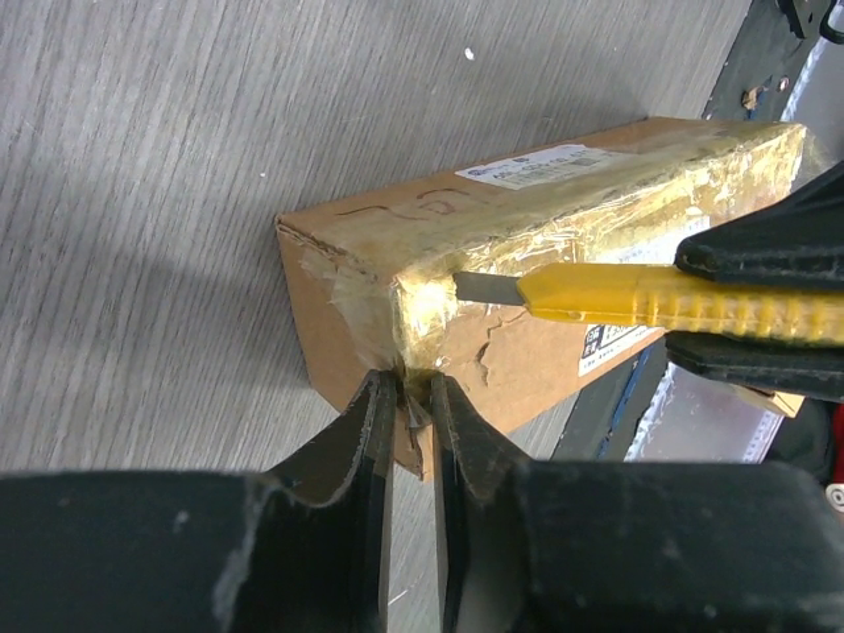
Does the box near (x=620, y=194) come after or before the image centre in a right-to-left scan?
Before.
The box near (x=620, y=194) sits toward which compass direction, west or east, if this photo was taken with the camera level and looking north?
East.
